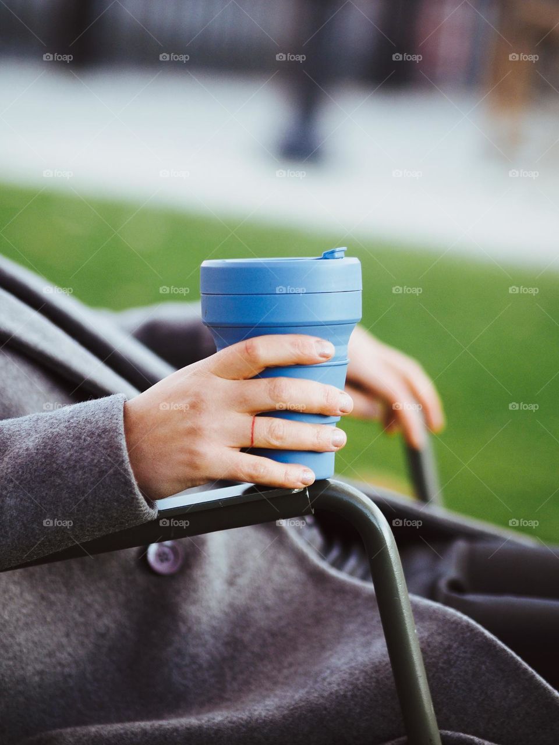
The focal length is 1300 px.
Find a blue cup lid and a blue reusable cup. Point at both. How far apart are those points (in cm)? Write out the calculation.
Blue cup lid: pixel (280, 275), depth ~ 75.4 cm
Blue reusable cup: pixel (287, 313), depth ~ 76.1 cm
Gap in the image plane ~ 2.2 cm
Depth gap = 76.1 - 75.4 = 0.7 cm
Distance = sqrt(gap in the image plane**2 + depth gap**2) = sqrt(2.2**2 + 0.7**2) = 2.3 cm
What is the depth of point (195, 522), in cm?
79.6
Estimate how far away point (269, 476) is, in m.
0.78
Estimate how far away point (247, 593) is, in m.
0.97
